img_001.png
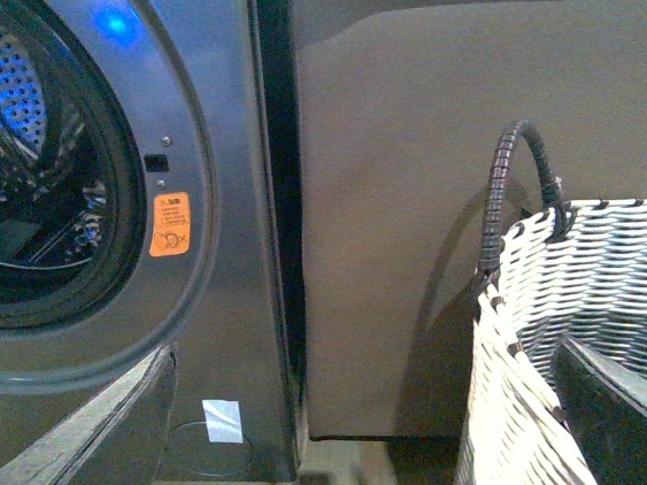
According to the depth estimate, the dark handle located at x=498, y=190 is 27.1 centimetres from the camera.
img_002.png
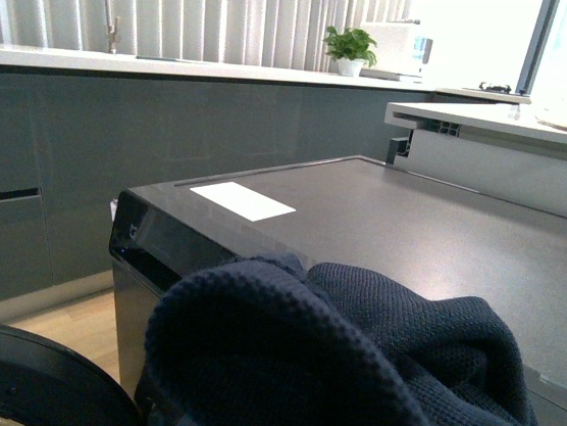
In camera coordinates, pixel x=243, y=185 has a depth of 58.8 centimetres.
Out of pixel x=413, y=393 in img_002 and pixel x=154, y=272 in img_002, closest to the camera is pixel x=413, y=393 in img_002.
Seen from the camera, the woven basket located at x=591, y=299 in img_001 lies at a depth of 43.1 centimetres.
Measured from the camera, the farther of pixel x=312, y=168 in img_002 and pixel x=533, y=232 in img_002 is pixel x=312, y=168 in img_002.
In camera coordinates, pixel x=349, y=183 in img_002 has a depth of 68.9 centimetres.
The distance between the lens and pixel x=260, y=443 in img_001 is 53.7 centimetres.
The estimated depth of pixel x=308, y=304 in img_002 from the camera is 6.5 centimetres.
